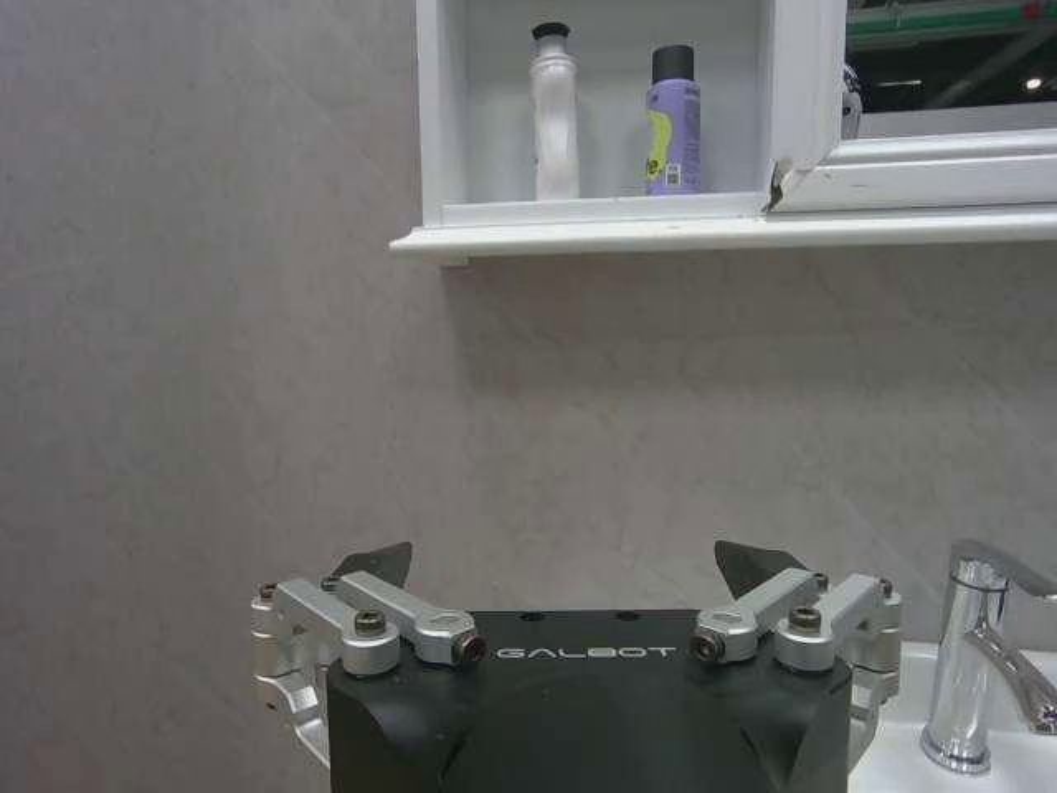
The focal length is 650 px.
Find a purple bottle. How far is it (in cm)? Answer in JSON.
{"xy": [673, 99], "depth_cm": 50.2}
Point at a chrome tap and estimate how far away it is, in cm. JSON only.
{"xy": [975, 648], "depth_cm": 49.9}
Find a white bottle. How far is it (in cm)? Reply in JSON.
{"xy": [552, 70], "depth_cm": 52.2}
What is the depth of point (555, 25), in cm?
52.1
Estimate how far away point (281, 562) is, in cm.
70.7
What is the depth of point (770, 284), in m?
0.580
